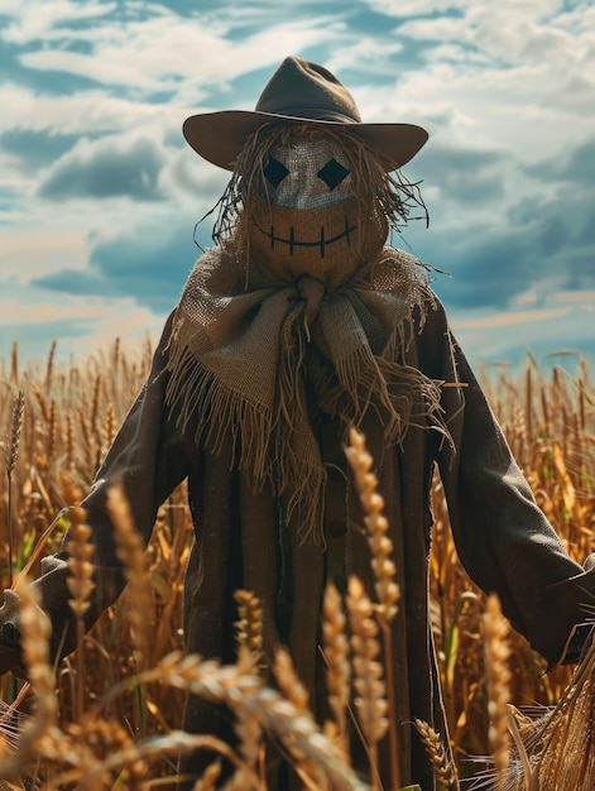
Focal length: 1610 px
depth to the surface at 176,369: 7.6 feet.
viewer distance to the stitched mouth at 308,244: 7.6 feet.
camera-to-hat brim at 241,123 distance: 7.9 feet.
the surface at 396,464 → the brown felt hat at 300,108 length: 1.8 feet.
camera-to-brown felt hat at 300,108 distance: 7.9 feet.
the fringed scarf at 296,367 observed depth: 7.5 feet.
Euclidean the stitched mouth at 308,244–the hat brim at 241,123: 0.8 feet.
